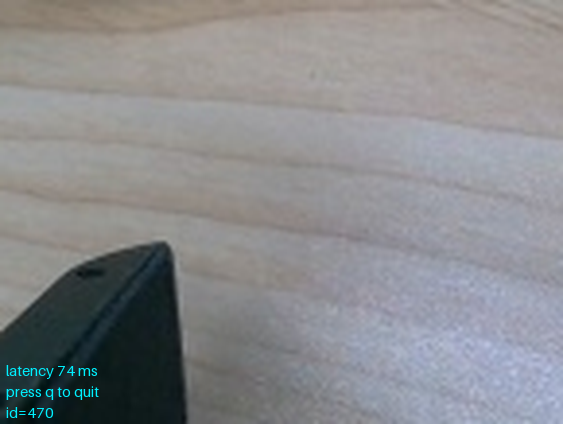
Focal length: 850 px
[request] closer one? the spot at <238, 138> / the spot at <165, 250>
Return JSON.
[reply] {"answer": "spot at <165, 250>"}
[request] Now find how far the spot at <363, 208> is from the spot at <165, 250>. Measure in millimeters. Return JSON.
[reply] {"answer_mm": 39}
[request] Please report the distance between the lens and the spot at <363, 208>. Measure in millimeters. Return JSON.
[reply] {"answer_mm": 122}
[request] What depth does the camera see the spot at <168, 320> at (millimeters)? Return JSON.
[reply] {"answer_mm": 91}
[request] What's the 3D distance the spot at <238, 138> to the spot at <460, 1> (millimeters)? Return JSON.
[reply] {"answer_mm": 44}
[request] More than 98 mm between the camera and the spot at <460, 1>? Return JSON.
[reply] {"answer": true}
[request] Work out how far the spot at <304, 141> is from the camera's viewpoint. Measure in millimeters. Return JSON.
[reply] {"answer_mm": 130}
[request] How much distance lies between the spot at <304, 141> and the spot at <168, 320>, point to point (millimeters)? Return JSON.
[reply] {"answer_mm": 47}
